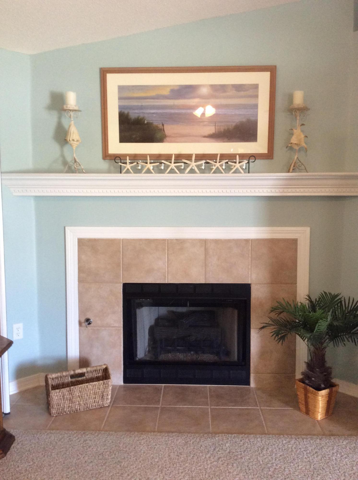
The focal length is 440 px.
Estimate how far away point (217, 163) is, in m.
3.060
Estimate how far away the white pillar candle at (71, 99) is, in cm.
305.1
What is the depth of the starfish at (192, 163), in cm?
307.8
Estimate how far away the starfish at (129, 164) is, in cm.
309.7
